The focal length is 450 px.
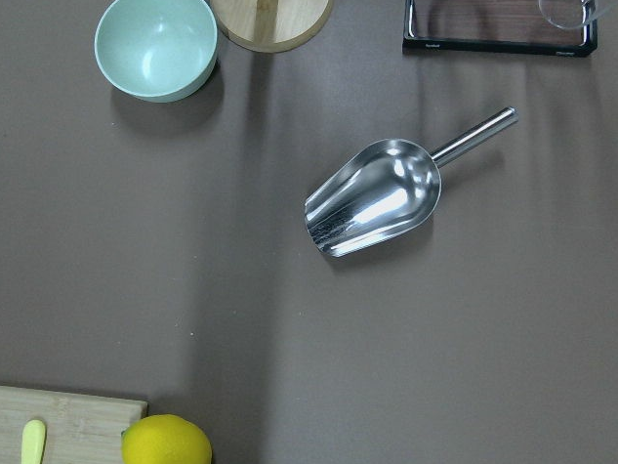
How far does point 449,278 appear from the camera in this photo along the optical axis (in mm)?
479

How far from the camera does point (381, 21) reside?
0.532 meters

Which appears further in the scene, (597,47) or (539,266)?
(597,47)

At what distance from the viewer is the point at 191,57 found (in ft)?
1.730

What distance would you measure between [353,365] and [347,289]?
7.9 cm

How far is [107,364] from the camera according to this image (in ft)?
1.591

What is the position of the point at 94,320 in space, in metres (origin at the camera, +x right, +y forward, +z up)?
(-0.235, 0.494, -0.097)

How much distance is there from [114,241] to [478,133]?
0.406 m

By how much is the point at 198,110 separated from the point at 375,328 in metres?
0.318

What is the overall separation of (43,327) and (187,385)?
17.5 centimetres

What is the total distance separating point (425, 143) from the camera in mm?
505

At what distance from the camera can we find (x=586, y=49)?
49.7 centimetres

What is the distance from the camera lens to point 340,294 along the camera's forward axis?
1.584 feet

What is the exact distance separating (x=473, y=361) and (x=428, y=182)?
19.0 centimetres

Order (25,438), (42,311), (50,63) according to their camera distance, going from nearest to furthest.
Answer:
1. (25,438)
2. (42,311)
3. (50,63)

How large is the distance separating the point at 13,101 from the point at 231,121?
0.271 m

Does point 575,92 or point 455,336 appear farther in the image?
point 575,92

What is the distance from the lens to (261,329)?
482 millimetres

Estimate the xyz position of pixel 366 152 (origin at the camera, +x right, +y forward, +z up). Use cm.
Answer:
(6.0, 46.8, 8.2)

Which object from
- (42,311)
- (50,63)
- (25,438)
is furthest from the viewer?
(50,63)

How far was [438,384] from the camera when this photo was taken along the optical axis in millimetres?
462

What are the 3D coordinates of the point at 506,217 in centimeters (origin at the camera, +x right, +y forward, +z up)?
(21.2, 48.6, 1.6)

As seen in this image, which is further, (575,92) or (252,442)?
(575,92)
